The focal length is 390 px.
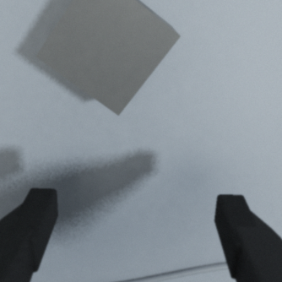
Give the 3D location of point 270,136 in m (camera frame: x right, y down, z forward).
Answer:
(0.056, -0.002, 0.170)

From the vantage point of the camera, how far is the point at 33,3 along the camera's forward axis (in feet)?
0.49

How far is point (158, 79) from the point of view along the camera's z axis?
16.1 cm

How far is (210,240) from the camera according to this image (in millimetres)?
190

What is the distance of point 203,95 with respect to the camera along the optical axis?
163mm

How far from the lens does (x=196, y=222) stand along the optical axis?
18.6 cm

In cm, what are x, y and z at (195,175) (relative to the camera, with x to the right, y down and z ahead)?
(2.4, 1.5, 17.7)

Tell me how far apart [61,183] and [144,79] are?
0.07m

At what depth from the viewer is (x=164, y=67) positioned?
0.521ft

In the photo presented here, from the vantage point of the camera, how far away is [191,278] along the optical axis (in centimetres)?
19.8

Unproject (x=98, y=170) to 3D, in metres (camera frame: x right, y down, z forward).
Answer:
(-0.019, 0.013, 0.175)

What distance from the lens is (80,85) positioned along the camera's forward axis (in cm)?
12.8

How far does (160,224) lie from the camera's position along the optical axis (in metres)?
0.19
